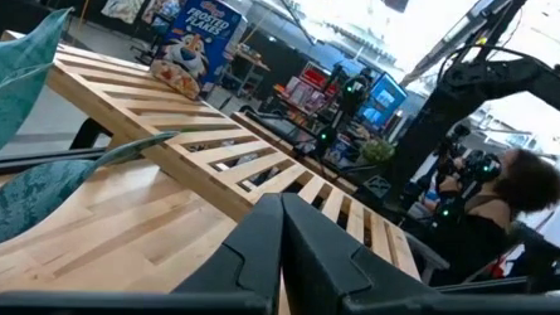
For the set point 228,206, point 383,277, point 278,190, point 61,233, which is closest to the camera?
point 383,277

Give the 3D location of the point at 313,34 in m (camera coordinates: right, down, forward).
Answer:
(0.401, -1.486, 4.921)

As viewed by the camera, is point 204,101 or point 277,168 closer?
point 277,168

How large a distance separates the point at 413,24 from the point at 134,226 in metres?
4.79

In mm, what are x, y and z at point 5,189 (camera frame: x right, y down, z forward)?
(-122, 14, 171)

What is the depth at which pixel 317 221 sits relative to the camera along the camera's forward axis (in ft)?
0.29

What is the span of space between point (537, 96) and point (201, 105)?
492 millimetres

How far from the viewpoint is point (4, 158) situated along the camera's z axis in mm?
446

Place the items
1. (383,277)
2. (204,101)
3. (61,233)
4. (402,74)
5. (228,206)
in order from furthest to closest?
(402,74), (204,101), (61,233), (228,206), (383,277)

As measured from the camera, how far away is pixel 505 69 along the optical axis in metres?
0.66

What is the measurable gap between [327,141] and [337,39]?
3.29 metres

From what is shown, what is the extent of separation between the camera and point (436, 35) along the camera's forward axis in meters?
4.69

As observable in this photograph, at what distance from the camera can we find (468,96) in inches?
26.89

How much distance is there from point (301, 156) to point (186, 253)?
4.221 feet

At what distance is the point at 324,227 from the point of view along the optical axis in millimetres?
84

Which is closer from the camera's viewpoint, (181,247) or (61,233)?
(61,233)

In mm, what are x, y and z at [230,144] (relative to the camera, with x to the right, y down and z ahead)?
(-51, -14, 414)

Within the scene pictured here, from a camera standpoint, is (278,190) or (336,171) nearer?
(278,190)

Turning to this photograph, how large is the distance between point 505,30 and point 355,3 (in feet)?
10.64

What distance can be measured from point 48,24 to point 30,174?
9.0 cm

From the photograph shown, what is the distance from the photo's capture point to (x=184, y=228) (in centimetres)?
57.5

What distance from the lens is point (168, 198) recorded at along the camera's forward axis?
2.079 ft

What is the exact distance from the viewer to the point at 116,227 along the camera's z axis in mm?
477
